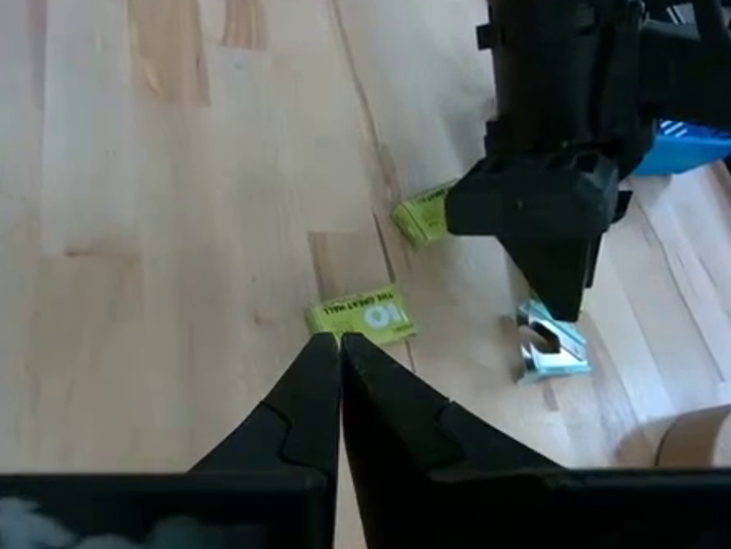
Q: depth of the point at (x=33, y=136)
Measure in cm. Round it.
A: 25cm.
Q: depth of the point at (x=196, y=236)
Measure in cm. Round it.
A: 26cm.
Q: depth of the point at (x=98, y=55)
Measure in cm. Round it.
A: 28cm.
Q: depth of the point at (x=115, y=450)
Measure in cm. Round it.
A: 21cm.
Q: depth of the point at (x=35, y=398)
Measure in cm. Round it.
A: 20cm.
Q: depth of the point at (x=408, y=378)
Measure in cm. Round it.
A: 9cm.
